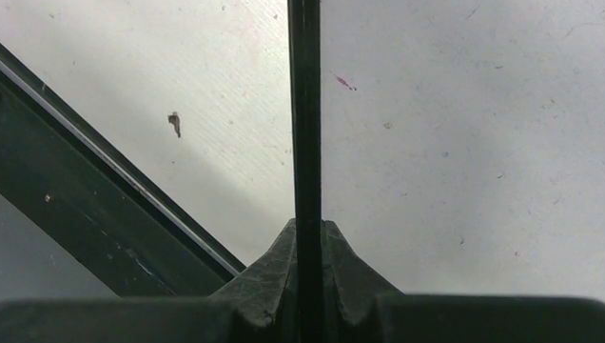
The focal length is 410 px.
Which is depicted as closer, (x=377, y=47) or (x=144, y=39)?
(x=377, y=47)

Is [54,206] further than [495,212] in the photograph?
Yes

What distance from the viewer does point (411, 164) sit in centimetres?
28.7

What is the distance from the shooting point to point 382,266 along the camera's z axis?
331 millimetres

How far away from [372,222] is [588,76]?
17.0 centimetres

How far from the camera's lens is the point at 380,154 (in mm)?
293

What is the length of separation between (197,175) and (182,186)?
0.022m

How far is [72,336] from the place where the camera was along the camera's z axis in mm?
32

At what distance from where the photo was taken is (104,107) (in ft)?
1.204

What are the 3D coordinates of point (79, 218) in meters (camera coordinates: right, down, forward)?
(-0.233, 0.049, 0.438)

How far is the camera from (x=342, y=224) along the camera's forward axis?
32.9 centimetres

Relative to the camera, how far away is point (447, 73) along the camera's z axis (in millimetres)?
254

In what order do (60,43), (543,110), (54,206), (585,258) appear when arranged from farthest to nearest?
(54,206)
(60,43)
(585,258)
(543,110)

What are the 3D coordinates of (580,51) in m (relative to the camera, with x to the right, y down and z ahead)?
(0.157, -0.067, 0.224)

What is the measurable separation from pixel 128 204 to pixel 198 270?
93mm

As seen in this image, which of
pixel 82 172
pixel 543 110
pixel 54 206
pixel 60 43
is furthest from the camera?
pixel 54 206

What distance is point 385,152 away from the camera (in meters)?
0.291

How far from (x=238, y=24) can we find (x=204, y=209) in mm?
167

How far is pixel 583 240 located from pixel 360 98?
17.7cm

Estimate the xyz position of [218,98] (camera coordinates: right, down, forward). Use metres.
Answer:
(-0.065, -0.056, 0.321)

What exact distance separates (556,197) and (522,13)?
119mm

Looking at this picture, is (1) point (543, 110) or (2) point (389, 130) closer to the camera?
(1) point (543, 110)

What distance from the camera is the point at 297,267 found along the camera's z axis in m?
0.106
